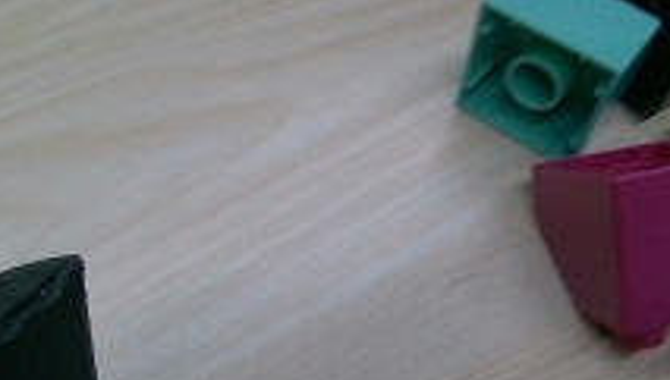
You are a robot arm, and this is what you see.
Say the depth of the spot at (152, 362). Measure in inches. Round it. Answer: Approximately 5 inches
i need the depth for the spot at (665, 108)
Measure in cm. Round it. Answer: Approximately 17 centimetres
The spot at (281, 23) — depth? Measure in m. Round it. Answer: Approximately 0.18 metres
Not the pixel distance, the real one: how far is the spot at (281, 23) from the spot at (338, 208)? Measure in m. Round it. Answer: Approximately 0.06 metres
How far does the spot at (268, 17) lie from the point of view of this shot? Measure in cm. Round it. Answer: Approximately 18 centimetres
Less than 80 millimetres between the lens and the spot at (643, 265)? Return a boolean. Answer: False
